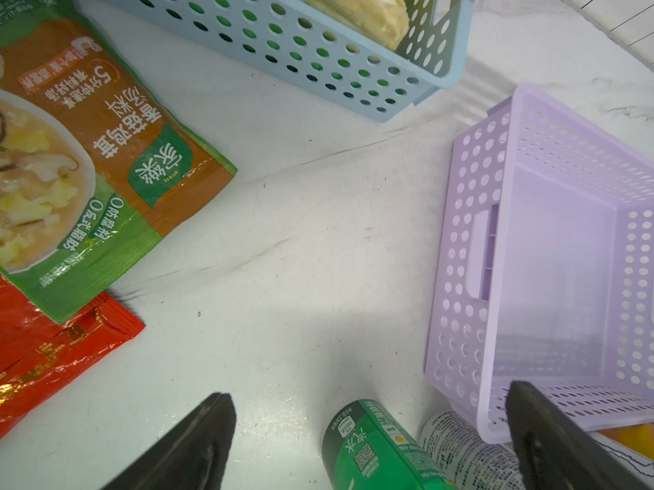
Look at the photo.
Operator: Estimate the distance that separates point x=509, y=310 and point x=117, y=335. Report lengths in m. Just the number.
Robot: 0.355
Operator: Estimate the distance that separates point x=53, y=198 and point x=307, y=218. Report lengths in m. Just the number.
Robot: 0.146
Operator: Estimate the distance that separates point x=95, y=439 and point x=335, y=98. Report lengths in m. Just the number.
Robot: 0.271
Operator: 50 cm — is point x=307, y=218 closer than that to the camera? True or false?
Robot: true
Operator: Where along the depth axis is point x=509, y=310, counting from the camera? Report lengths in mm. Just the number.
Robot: 296
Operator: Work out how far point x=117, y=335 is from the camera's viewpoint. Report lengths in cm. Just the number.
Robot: 18.4
